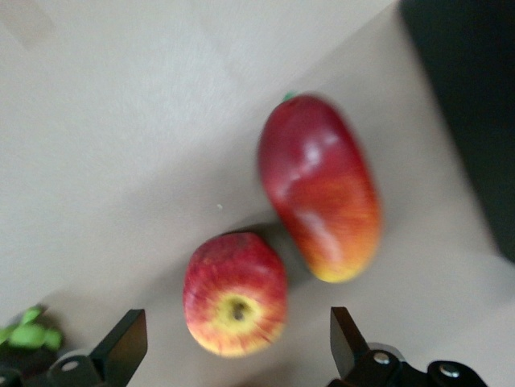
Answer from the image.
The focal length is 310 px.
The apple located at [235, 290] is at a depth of one hundred seventy-two millimetres.
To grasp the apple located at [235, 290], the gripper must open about fifty-nine millimetres.
